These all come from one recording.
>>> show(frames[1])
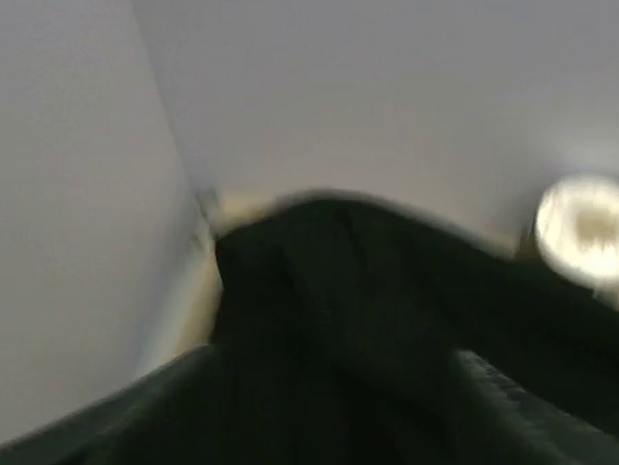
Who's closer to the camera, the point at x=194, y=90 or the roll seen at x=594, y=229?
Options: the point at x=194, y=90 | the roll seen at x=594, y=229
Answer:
the roll seen at x=594, y=229
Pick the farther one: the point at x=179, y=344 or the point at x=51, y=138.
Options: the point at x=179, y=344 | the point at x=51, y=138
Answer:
the point at x=179, y=344
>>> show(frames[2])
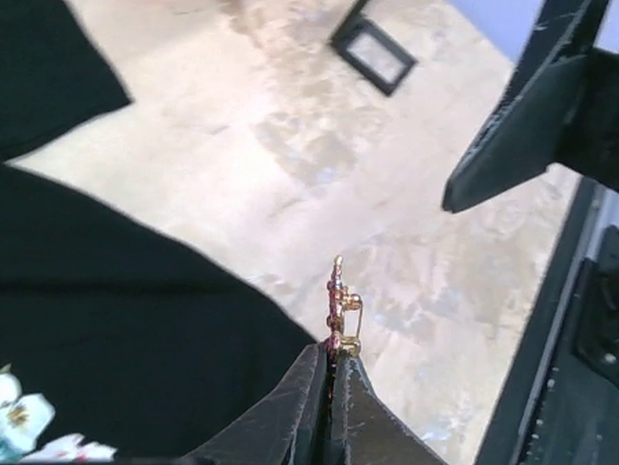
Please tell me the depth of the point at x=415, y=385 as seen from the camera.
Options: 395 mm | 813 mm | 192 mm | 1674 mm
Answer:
395 mm
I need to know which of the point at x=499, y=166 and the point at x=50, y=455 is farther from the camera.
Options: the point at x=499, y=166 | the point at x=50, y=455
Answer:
the point at x=50, y=455
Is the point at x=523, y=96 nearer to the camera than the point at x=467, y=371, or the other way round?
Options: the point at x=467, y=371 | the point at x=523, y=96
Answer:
the point at x=523, y=96
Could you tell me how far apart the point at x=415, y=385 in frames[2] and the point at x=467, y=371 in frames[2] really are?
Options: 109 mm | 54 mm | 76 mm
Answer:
54 mm
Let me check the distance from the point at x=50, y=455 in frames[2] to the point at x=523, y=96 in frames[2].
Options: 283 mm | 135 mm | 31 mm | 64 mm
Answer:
283 mm
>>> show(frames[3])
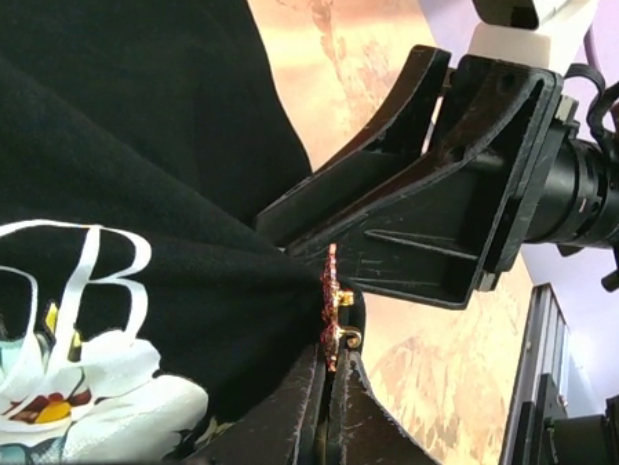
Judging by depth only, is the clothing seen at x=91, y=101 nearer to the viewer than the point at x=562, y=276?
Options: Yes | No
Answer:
Yes
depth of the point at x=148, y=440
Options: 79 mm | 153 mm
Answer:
153 mm
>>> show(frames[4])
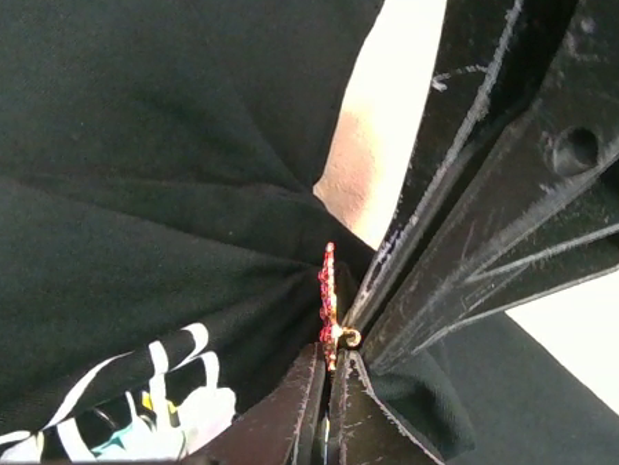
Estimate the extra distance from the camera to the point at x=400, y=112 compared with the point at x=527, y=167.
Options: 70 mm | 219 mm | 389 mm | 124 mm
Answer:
124 mm
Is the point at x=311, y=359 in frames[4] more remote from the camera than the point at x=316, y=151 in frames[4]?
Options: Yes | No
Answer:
No
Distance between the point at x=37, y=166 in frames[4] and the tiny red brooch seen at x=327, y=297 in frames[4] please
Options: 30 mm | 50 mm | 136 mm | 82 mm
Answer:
82 mm
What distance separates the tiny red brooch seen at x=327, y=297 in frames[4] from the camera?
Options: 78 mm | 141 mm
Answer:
141 mm
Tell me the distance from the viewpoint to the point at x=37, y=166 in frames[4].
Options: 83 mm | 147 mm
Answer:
147 mm
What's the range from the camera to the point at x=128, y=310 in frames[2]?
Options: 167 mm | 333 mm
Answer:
333 mm
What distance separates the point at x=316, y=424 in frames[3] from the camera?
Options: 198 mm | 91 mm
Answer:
91 mm
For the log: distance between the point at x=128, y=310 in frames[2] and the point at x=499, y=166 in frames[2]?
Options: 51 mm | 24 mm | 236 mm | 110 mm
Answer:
236 mm
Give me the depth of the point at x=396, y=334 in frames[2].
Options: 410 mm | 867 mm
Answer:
410 mm
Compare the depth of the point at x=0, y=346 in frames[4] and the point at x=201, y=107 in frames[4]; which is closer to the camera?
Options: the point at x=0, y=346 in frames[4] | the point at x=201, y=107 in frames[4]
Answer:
the point at x=0, y=346 in frames[4]
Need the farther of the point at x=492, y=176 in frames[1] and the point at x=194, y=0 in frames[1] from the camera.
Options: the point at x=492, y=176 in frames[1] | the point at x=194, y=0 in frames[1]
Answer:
the point at x=492, y=176 in frames[1]
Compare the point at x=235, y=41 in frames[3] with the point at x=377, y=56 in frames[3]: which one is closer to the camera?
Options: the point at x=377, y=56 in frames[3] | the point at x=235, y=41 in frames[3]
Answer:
the point at x=235, y=41 in frames[3]
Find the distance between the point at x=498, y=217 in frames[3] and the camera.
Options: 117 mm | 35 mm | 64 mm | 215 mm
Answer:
215 mm
